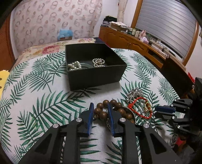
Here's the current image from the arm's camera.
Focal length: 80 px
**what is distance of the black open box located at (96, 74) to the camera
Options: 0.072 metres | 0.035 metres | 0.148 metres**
0.148 metres

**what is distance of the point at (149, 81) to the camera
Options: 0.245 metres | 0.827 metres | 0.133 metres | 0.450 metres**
0.245 metres

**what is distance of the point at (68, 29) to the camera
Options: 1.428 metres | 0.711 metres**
1.428 metres

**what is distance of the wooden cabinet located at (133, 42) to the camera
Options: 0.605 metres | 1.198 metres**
1.198 metres

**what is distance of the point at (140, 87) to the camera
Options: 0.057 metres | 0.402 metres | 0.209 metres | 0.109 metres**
0.209 metres

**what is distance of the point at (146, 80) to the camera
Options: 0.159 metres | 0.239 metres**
0.239 metres

